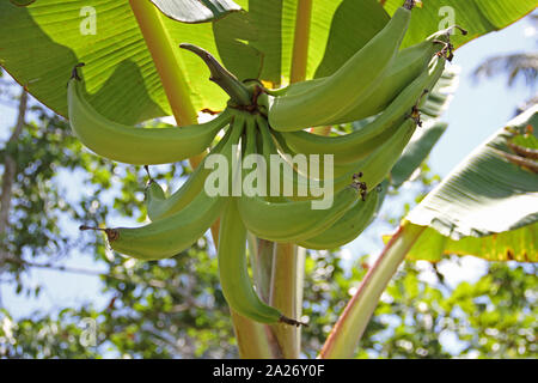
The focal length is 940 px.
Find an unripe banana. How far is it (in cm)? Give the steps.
Pixel: (370, 131)
Edges: (299, 152), (444, 67)
Apparent span = sqrt((444 - 299)^2 + (152 - 67)^2) = 168 px
Real span ≈ 20.7 cm
Depth = focal length * real span / apparent span = 940 * 20.7 / 168 = 115.8 cm
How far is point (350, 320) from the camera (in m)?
1.692
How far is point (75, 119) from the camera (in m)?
1.174
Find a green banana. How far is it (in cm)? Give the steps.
Pixel: (386, 83)
Edges: (286, 93), (439, 49)
Apparent span = sqrt((439 - 286)^2 + (93 - 49)^2) = 159 px
Real span ≈ 19.8 cm
Depth = focal length * real span / apparent span = 940 * 19.8 / 159 = 117.1 cm
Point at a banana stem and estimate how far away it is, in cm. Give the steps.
Pixel: (368, 295)
Edges: (330, 358), (411, 224)
Apparent span = sqrt((411 - 330)^2 + (358 - 224)^2) = 157 px
Real span ≈ 28.5 cm
Depth = focal length * real span / apparent span = 940 * 28.5 / 157 = 170.6 cm
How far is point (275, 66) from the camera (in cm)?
158.6
